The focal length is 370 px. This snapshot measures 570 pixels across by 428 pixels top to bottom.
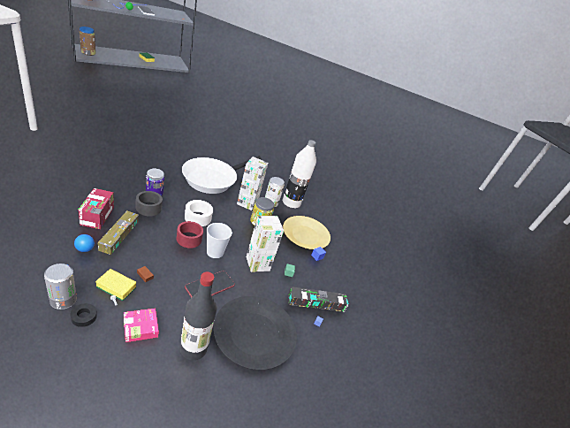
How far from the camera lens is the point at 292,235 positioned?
1.522 m

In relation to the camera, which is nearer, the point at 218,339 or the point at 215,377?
the point at 215,377

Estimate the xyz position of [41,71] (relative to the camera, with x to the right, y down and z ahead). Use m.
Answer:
(-1.342, -0.787, 2.070)

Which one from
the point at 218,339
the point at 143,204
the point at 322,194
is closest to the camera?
the point at 218,339

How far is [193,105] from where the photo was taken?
87.79 inches

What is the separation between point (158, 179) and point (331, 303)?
0.804m

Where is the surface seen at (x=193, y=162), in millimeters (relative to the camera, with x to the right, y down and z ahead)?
(-418, -235, 1696)

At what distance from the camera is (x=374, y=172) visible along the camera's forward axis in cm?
216.7

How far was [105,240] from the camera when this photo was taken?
1.197 metres

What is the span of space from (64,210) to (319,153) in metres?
1.355

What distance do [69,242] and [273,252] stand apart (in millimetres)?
668

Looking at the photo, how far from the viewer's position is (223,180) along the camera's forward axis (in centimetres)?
169.7

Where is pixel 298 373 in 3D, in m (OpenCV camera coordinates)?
(0.038, 0.457, 1.051)

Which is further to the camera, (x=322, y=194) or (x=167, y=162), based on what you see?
(x=322, y=194)

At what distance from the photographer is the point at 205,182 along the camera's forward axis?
1651mm

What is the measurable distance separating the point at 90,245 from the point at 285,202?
81.8cm

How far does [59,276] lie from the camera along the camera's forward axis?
0.954 meters

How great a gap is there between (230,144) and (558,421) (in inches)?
68.75

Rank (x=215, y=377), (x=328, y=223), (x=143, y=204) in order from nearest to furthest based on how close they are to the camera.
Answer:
(x=215, y=377) < (x=143, y=204) < (x=328, y=223)

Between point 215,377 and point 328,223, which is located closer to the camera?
point 215,377

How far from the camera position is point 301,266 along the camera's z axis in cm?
140.0

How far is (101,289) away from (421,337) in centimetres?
106.0

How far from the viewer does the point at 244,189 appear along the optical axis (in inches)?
60.71
